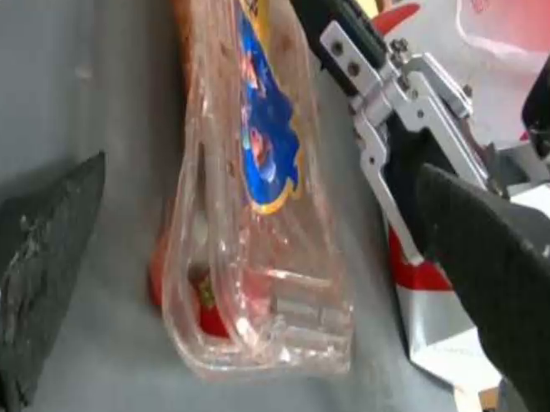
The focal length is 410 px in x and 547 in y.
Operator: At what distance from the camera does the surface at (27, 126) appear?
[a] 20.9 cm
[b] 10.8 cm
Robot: [b] 10.8 cm
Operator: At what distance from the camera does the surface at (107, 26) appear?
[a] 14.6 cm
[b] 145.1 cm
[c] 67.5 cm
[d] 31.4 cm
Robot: [a] 14.6 cm
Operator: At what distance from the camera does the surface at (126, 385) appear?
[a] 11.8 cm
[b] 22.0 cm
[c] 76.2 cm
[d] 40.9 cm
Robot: [a] 11.8 cm
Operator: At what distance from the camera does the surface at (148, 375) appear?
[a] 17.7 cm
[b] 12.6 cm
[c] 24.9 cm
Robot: [b] 12.6 cm
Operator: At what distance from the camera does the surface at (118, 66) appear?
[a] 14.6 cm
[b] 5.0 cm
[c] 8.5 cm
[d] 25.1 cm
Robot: [a] 14.6 cm
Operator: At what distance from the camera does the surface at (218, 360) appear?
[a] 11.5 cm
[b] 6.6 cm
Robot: [a] 11.5 cm
